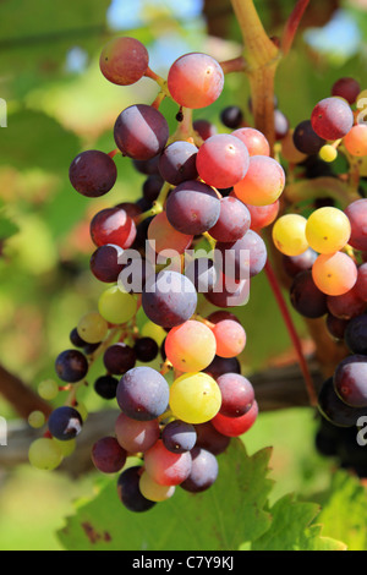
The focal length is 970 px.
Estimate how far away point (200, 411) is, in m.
0.274
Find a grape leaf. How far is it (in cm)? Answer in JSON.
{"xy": [182, 513], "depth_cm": 36.2}
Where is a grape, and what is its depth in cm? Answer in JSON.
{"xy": [169, 299], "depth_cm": 26.6}
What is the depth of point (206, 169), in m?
0.266
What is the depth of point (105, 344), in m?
0.313
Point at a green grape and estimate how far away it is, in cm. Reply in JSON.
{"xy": [195, 398], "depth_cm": 27.3}
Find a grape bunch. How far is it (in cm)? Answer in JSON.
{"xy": [165, 286], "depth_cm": 26.7}
